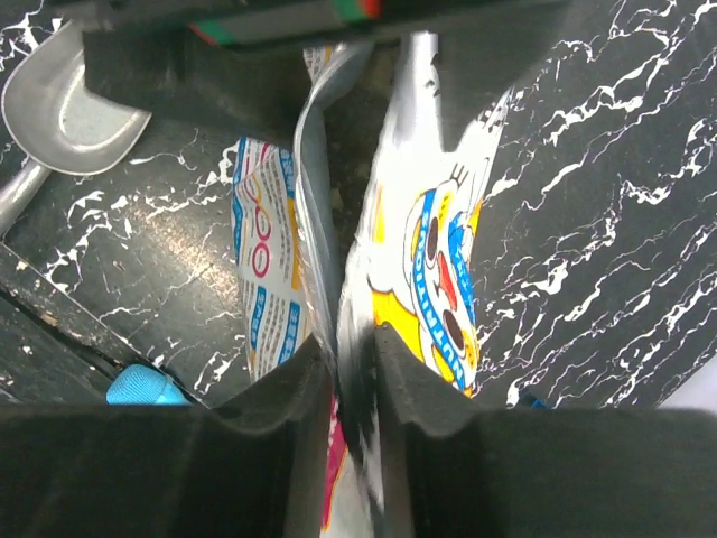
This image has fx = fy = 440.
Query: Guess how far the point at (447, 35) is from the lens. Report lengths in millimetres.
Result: 72 mm or so.
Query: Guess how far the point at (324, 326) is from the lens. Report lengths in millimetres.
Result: 126 mm or so.
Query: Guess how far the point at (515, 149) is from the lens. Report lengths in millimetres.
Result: 424 mm or so.
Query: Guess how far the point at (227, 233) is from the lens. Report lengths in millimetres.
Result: 382 mm or so.
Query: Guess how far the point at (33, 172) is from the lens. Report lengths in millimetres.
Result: 306 mm or so.
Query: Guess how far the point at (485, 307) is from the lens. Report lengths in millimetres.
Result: 464 mm or so.
